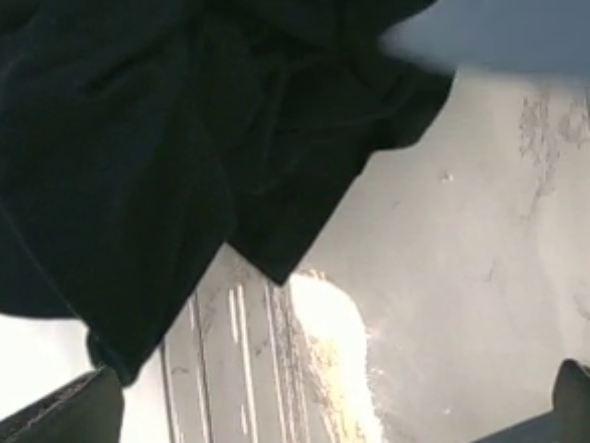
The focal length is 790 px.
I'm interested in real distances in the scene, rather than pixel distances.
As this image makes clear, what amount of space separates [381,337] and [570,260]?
114mm

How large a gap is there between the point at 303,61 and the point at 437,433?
0.20 meters

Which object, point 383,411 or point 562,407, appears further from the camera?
point 383,411

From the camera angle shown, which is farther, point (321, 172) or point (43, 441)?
point (321, 172)

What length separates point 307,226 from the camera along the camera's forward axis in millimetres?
368

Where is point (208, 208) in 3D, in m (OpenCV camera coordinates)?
(-0.028, -0.004, 0.258)

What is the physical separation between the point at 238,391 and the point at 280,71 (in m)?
0.15

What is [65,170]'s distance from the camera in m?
0.24

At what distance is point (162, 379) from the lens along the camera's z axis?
35.5 centimetres

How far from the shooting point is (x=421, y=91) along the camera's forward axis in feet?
1.17

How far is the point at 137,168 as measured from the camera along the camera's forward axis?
0.24 metres

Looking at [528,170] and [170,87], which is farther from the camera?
[528,170]

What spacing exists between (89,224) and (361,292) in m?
0.17

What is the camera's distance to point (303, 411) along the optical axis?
0.37 metres

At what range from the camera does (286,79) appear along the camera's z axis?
0.31 meters

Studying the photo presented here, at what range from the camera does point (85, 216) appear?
23.7cm

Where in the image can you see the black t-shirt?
[152,107]

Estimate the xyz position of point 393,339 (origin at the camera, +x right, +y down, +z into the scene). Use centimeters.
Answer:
(4.9, 5.8, 38.2)
